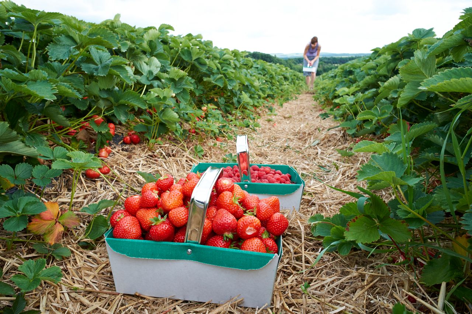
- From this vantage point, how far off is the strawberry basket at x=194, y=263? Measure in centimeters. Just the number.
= 42.3
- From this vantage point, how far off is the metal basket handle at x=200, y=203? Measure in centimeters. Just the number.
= 39.6
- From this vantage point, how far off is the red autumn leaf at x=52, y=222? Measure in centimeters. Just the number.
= 49.5
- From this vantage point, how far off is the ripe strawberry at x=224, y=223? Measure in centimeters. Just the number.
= 43.4
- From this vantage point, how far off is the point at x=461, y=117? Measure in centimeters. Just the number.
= 53.8
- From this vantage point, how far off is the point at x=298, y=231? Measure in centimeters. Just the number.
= 57.7
